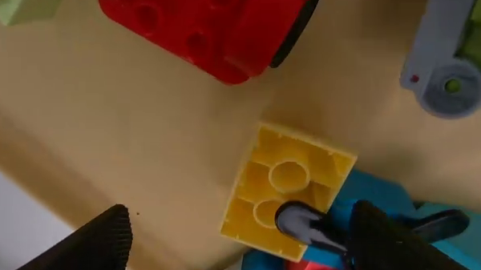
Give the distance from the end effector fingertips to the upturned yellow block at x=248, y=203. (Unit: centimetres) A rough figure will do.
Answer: About 2cm.
